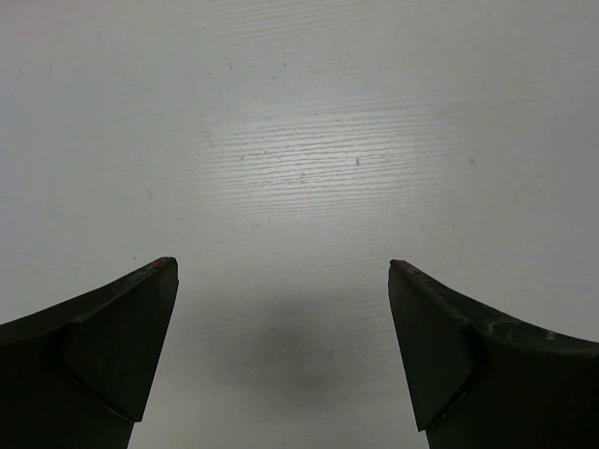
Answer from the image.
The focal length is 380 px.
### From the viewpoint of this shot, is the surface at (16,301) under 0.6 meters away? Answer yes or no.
Yes.

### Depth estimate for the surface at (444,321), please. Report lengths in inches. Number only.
3.7

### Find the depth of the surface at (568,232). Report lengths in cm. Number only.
29.8

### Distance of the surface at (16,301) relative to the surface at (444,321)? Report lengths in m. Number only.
0.338

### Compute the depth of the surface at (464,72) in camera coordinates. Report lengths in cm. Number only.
29.9

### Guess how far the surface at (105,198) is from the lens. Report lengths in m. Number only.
0.301

